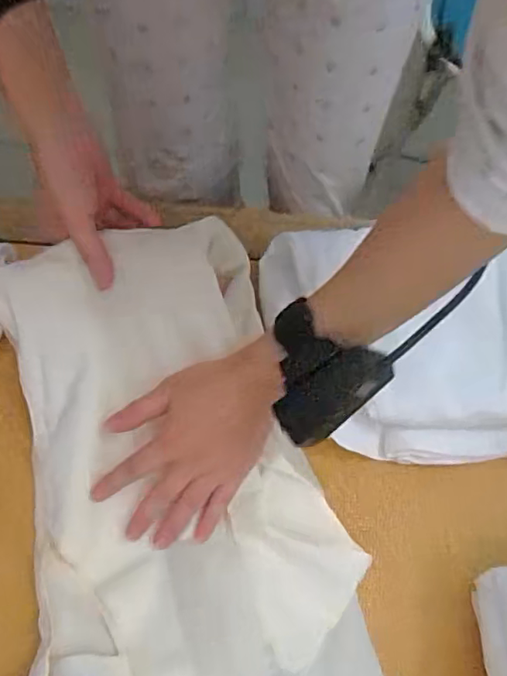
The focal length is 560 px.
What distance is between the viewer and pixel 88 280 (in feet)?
1.484

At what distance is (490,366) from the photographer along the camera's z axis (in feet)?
1.517

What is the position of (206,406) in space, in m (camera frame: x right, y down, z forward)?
(-0.034, 0.051, 0.395)

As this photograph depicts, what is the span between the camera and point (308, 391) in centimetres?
33.6

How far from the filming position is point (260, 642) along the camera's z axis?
1.174 ft

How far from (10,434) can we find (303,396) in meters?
0.291

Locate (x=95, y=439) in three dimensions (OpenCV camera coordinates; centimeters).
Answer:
(-12.5, 8.2, 42.5)

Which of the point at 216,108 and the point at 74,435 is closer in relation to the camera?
the point at 74,435

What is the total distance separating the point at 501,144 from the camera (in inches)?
10.55

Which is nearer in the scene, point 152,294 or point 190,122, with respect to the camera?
point 152,294

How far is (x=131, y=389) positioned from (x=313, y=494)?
0.166 metres

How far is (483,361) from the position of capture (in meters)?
0.465

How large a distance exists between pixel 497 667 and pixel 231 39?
55.9cm

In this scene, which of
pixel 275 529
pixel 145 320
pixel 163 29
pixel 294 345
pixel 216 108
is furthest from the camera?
pixel 216 108

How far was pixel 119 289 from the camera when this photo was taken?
453mm

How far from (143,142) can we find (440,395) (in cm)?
38.5

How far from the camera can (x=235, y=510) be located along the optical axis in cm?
41.1

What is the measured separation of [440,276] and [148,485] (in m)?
0.320

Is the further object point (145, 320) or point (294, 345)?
point (145, 320)

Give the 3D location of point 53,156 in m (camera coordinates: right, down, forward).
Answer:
(-0.146, -0.125, 0.427)

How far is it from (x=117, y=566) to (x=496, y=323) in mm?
360

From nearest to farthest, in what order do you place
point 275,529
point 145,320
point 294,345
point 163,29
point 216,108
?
point 294,345, point 275,529, point 145,320, point 163,29, point 216,108

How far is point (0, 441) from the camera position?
0.477m
